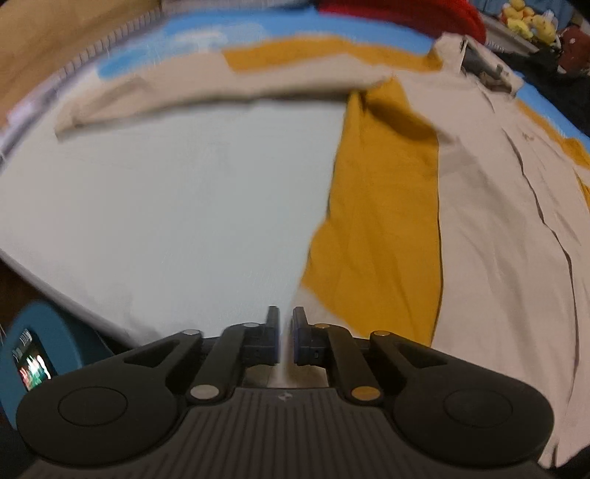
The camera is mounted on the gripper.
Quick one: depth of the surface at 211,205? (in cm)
About 24.3 centimeters
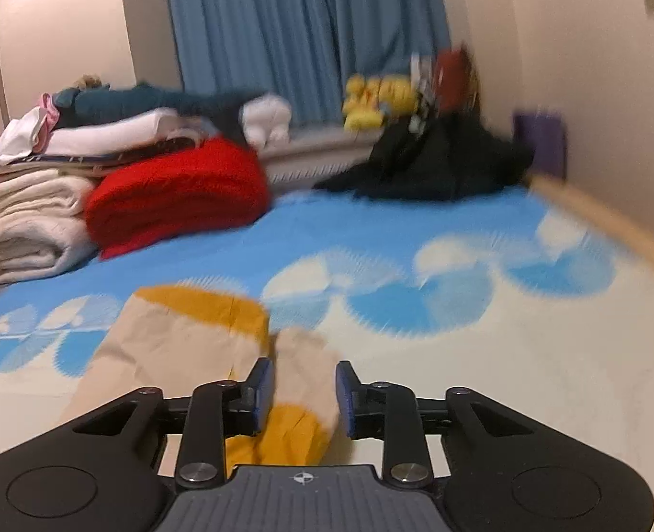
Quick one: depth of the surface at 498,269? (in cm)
About 60.6 centimeters
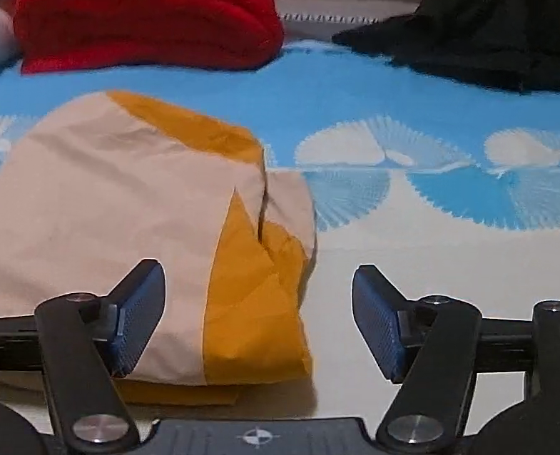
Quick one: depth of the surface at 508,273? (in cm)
About 51.7 centimeters
